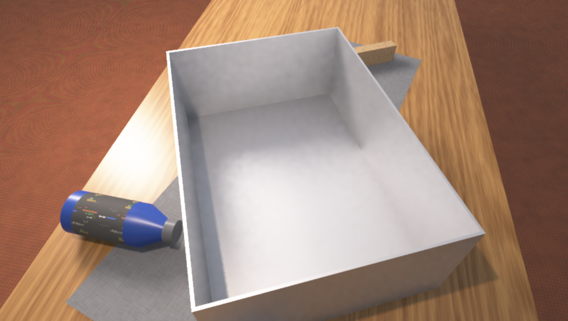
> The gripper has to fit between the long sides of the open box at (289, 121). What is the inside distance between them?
10.2 in
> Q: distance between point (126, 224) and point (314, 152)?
11.3 in
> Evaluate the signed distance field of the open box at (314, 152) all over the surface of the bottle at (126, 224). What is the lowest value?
0.7 in
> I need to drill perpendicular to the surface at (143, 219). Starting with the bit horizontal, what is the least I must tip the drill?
61°
